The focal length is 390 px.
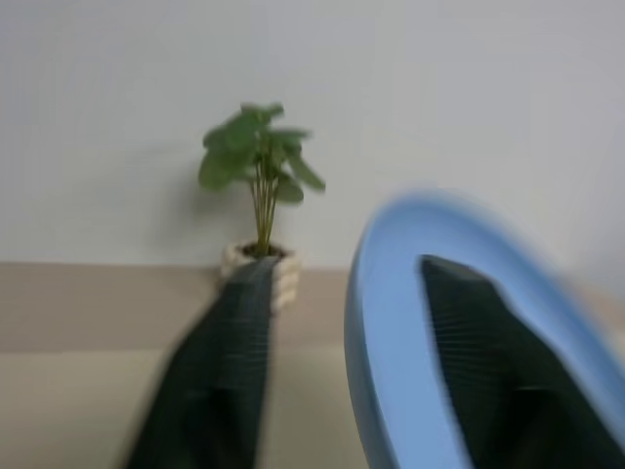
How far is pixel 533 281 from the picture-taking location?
0.795 feet

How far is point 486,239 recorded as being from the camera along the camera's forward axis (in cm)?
23.7

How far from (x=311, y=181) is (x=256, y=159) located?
0.08 m

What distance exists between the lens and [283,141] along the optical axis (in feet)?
1.65

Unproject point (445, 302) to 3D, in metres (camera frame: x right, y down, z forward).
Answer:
(0.030, 0.015, 0.088)

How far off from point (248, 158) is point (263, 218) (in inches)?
4.01

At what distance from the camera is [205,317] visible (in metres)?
0.07

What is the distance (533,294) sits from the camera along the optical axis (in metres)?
0.24

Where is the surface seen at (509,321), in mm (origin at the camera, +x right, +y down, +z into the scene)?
(37, 16, 71)

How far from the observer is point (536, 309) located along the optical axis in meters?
0.23

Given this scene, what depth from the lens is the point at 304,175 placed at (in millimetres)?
509

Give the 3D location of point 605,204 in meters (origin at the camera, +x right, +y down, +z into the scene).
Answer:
(0.657, -0.071, 0.851)

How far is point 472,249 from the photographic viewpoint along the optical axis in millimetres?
232

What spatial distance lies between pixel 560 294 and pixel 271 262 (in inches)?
8.76

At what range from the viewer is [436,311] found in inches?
3.58
